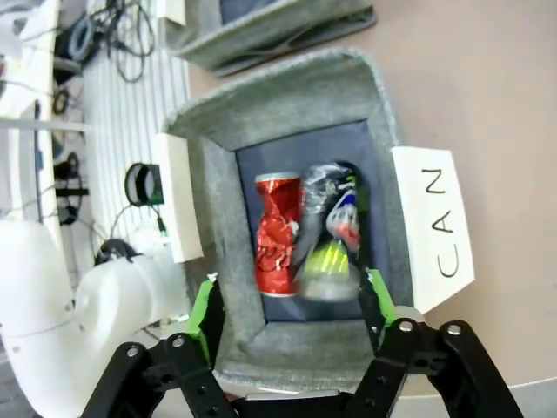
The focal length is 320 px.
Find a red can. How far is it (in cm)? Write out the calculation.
Location: (279, 189)
Edge pixels: (278, 173), (278, 296)
Apparent size = 296 - 173 = 123 px
Real size: about 12.6 cm
Depth = focal length * real size / apparent size = 320 * 12.6 / 123 = 32.8 cm
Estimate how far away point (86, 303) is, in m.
0.33
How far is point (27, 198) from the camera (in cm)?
70.3
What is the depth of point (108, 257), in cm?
70.7
